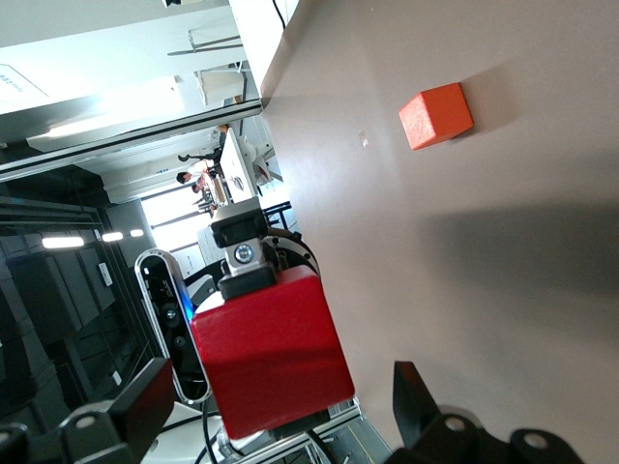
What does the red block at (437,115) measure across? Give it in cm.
6.5 cm.
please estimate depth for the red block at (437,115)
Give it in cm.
36.6 cm.
